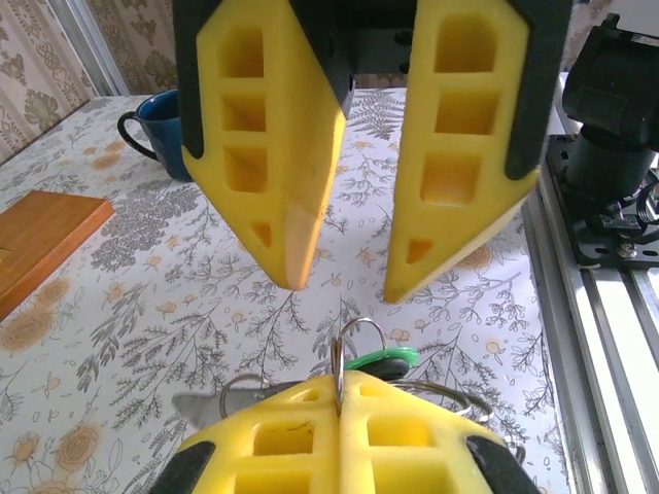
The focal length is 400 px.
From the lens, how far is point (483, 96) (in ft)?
0.238

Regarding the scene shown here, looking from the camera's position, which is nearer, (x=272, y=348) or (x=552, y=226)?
(x=272, y=348)

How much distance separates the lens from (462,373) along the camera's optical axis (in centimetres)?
27.9

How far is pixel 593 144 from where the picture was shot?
339 mm

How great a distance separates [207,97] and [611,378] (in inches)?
11.95

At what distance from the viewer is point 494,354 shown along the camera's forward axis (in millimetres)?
286

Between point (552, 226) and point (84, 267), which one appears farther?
point (84, 267)

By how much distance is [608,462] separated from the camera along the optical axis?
23.3cm

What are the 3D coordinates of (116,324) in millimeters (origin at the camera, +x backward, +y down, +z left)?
(-346, 67, 188)

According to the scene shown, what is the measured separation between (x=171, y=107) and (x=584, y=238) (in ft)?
1.542

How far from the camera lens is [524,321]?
0.993ft

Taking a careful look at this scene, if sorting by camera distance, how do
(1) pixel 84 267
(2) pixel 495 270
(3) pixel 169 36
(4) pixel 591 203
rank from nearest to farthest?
(2) pixel 495 270 → (4) pixel 591 203 → (1) pixel 84 267 → (3) pixel 169 36

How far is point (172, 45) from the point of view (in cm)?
70.3

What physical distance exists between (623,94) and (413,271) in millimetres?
308

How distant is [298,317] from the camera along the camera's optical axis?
1.081 ft

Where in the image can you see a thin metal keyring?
[355, 338]

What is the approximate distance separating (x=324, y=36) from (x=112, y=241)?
0.404 metres

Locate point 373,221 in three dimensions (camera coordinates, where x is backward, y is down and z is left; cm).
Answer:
(-40.3, -2.6, -4.0)
